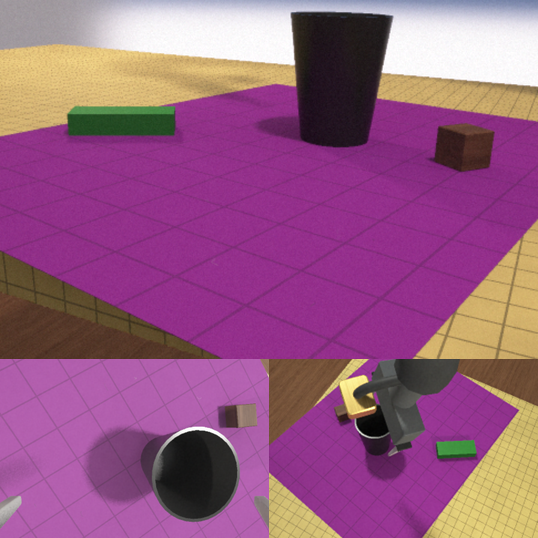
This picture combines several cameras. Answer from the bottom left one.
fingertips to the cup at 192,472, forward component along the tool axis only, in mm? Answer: Approx. 208 mm.
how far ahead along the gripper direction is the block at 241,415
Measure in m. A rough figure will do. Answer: Approx. 0.24 m.
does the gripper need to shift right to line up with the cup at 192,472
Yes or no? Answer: Yes.
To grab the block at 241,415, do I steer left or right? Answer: Right.
